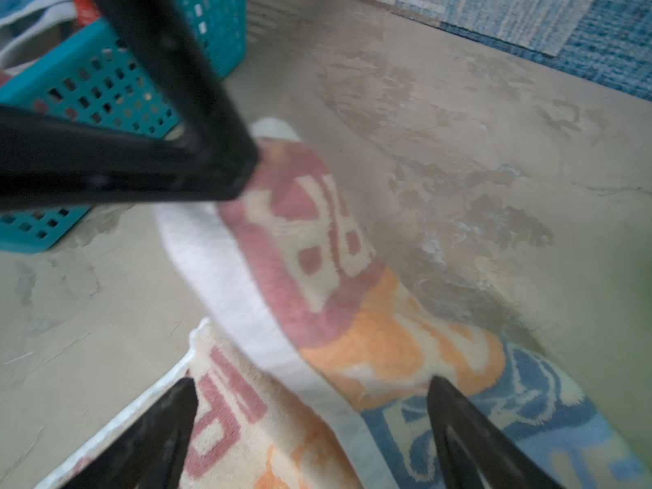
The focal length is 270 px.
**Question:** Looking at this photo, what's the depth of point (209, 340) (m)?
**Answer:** Its depth is about 0.19 m.

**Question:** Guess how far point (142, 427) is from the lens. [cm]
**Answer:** Roughly 7 cm.

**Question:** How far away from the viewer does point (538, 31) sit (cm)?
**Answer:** 31 cm from the camera.

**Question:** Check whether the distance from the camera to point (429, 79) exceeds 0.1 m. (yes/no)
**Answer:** yes

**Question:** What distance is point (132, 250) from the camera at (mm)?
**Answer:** It's about 216 mm away.

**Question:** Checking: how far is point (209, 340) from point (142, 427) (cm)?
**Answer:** Roughly 12 cm.

